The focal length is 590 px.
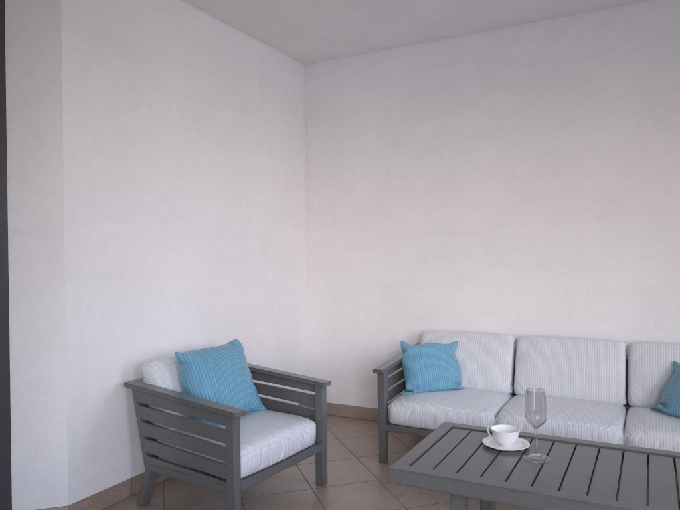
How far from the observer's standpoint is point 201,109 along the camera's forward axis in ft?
12.4

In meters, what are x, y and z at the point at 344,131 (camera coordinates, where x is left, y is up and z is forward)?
(-0.04, 1.00, 4.74)

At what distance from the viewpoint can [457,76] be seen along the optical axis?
170 inches

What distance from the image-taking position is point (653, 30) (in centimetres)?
371

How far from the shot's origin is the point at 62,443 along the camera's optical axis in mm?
2899

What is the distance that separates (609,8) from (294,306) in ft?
10.0

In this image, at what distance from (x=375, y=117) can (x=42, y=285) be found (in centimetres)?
275

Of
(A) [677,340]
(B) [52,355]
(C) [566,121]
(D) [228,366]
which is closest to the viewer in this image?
(B) [52,355]

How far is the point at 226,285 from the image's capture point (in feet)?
13.1

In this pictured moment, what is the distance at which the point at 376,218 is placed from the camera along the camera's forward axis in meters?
4.62

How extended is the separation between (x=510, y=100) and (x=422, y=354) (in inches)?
73.8

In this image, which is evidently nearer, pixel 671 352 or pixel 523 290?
pixel 671 352

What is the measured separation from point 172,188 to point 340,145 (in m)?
1.65

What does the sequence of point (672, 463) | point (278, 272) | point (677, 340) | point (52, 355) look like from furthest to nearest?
point (278, 272) > point (677, 340) > point (52, 355) > point (672, 463)

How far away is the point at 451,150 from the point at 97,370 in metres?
2.79

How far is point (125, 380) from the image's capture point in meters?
3.22

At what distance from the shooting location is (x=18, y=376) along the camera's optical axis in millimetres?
2840

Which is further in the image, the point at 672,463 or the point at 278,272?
the point at 278,272

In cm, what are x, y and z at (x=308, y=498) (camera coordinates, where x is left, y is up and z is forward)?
(17, -132, 320)

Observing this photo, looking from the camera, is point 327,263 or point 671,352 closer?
point 671,352

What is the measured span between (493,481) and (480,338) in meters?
1.91

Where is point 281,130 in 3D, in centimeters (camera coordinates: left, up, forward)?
(45, 97, 461)

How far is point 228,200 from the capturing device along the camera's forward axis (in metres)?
4.02
